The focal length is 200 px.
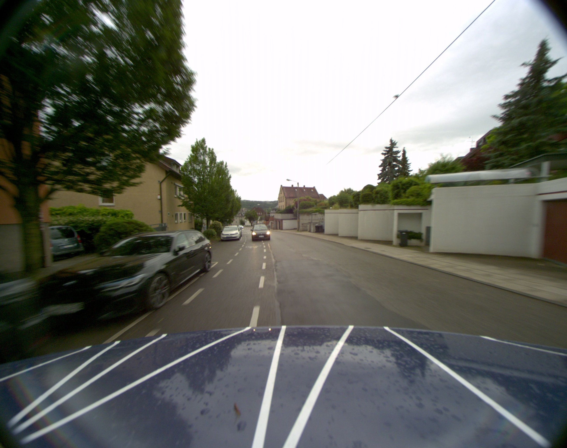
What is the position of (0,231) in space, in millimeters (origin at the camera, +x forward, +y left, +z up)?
(6508, 9299, -182)

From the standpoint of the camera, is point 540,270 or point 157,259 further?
point 540,270

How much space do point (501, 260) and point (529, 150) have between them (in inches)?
364

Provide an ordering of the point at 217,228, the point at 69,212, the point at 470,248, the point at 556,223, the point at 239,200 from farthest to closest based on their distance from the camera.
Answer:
the point at 239,200 > the point at 217,228 > the point at 69,212 > the point at 470,248 > the point at 556,223

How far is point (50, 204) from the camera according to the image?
481 cm

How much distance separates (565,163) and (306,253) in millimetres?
10451

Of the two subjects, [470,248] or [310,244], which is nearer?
[470,248]

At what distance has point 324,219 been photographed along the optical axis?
26608 millimetres

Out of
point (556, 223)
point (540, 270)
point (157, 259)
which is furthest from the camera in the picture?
point (556, 223)

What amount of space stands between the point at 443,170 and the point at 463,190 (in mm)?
2951

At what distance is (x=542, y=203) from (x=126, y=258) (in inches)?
534

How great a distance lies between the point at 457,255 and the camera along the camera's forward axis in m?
8.34

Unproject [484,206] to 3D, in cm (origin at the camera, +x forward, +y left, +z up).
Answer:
(790, -793, 79)

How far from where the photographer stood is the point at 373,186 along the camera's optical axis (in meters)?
17.1

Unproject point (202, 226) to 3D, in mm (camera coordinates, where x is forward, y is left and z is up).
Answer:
(32610, 13522, -62)

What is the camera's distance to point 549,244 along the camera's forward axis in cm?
691

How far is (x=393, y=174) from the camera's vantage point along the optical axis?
3144 cm

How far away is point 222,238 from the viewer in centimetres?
2253

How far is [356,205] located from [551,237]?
12840 mm

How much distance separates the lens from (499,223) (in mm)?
7759

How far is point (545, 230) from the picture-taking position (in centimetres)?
709

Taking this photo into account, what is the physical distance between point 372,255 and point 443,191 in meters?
4.00

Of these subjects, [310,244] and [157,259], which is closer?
[157,259]
